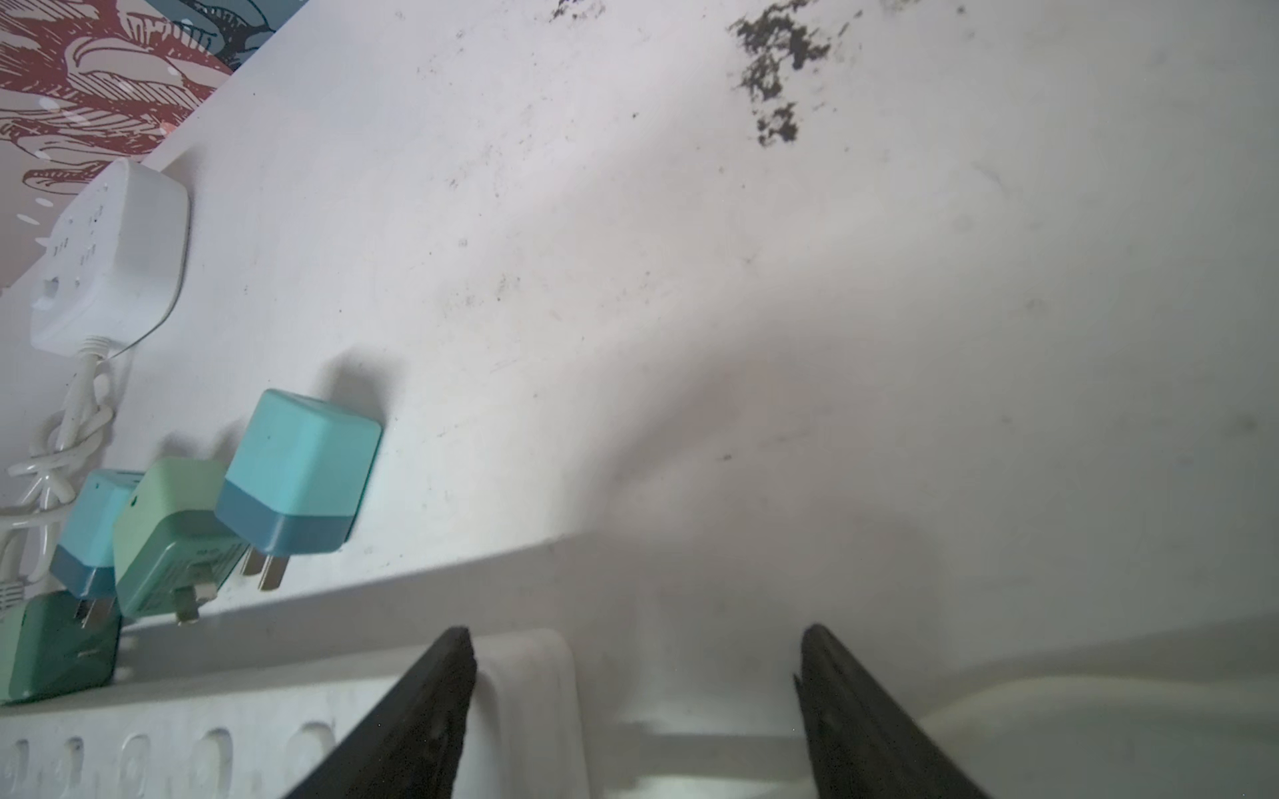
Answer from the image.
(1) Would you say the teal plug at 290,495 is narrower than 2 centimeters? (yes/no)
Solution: No.
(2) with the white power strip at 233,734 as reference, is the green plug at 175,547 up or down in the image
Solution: Up.
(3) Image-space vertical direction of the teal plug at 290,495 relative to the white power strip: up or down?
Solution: Up.
